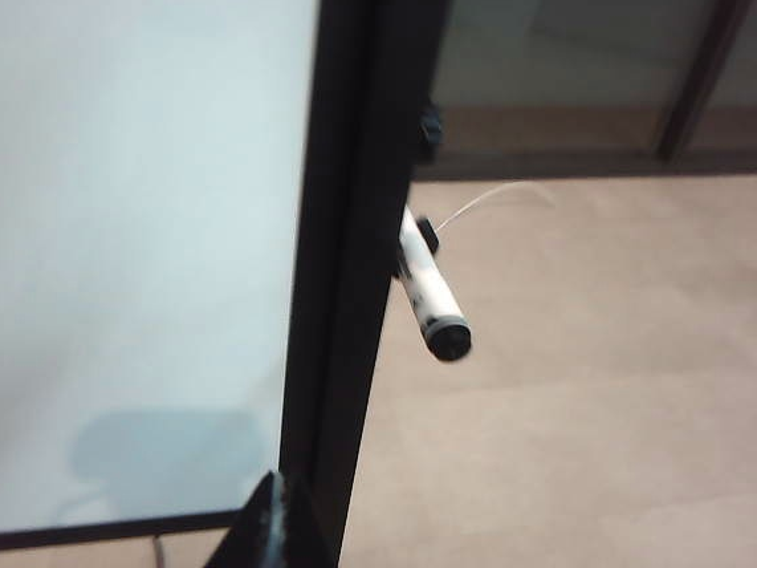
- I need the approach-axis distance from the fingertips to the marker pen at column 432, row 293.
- 0.107 m
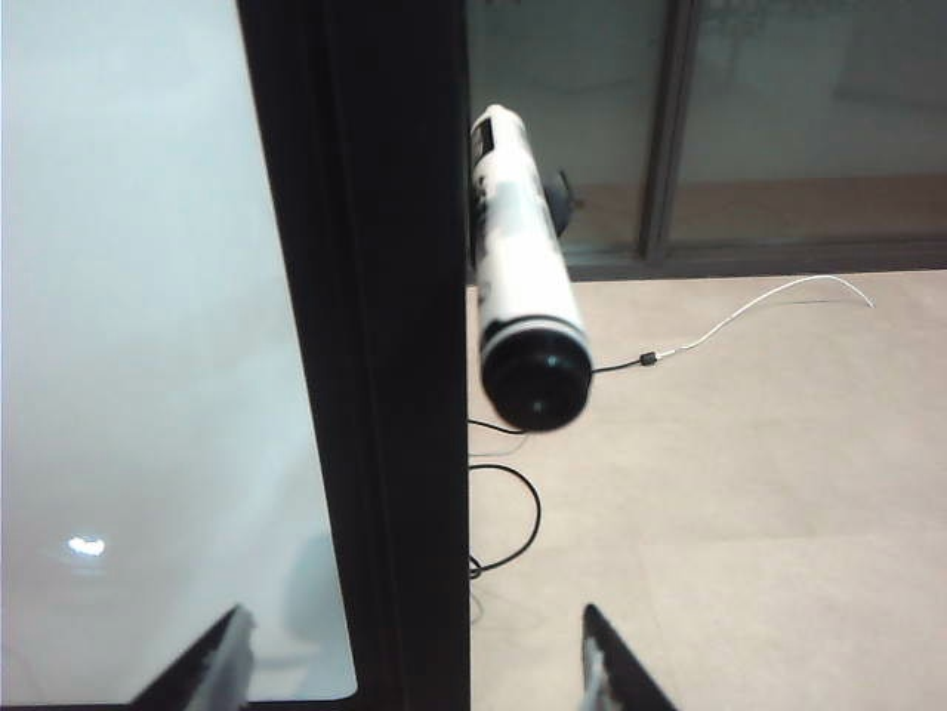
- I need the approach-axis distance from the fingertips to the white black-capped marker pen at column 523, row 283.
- 0.025 m
